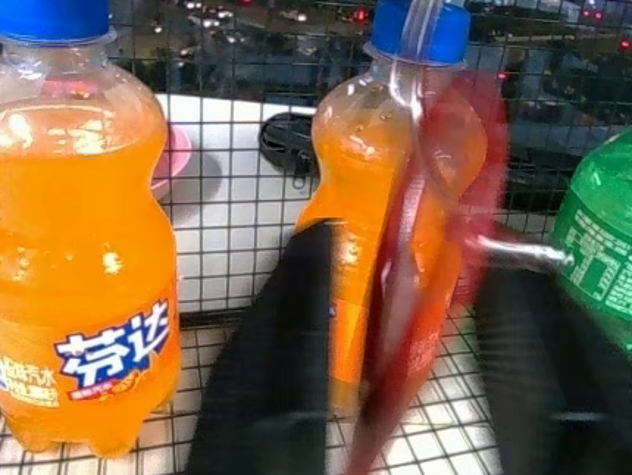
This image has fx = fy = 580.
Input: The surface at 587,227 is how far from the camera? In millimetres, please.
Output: 221 millimetres.
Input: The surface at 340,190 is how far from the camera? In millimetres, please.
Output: 208 millimetres.
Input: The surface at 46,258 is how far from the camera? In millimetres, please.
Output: 184 millimetres.
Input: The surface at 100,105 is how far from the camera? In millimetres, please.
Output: 169 millimetres.
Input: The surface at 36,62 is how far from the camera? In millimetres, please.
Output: 163 millimetres.
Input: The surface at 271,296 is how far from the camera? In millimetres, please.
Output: 77 millimetres.
